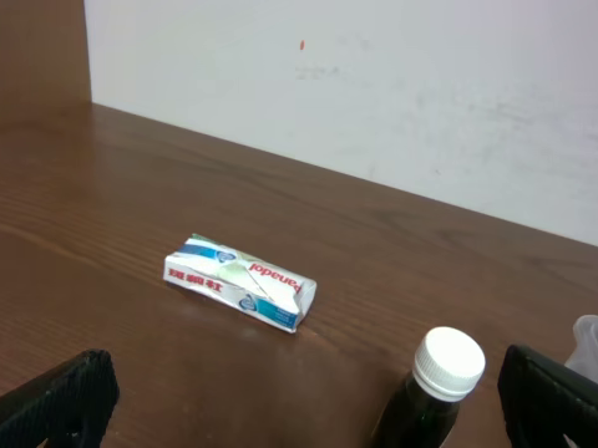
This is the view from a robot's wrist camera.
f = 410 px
Of two statements, 'the white cap at column 449, row 359 is left of the centre' and 'the white cap at column 449, row 359 is right of the centre', which is true, the first or the second? the second
If you faced the camera, which of your ears, right or left, would be nearer to the bottle at column 417, row 417? left
If the camera were level and pointing due south, would the bottle at column 417, row 417 be toward the east or west? west
